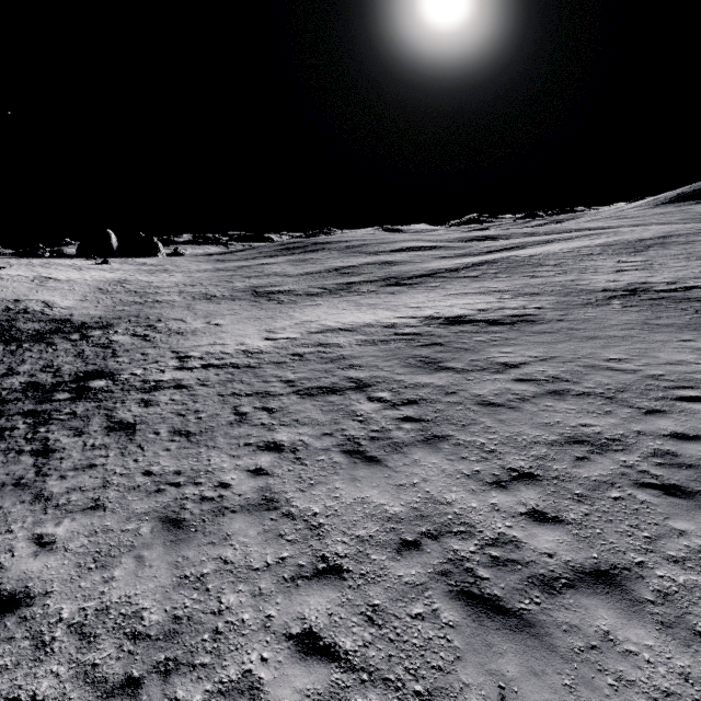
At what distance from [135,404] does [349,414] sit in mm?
8695

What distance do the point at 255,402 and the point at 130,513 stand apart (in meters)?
5.12

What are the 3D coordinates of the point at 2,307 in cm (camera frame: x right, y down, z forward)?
(-3336, -415, 3362)

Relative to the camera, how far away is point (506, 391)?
412 inches

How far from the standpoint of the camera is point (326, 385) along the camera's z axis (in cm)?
1280

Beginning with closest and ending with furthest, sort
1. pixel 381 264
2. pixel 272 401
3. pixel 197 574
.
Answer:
pixel 197 574 → pixel 272 401 → pixel 381 264

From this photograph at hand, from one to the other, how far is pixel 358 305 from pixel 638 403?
20.6 meters

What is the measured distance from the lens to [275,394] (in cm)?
1251

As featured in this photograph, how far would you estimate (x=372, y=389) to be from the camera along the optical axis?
11.9m

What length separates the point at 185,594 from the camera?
548 centimetres

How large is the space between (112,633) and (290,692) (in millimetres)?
2886

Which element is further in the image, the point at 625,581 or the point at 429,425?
the point at 429,425

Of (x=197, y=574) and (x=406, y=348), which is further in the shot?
(x=406, y=348)

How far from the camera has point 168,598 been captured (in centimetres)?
545

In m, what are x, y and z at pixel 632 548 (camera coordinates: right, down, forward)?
(4.18, 2.93, 5.20)

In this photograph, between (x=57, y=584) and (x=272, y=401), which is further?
(x=272, y=401)

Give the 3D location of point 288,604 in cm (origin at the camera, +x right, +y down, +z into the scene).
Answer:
(-90, 370, 512)

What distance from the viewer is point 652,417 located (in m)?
8.10

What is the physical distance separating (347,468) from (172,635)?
13.5ft

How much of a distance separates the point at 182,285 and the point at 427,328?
39.3 meters

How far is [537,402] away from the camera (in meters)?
9.59

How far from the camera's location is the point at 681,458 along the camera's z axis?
679cm

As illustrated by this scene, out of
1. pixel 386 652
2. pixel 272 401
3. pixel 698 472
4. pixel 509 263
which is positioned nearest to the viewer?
pixel 386 652
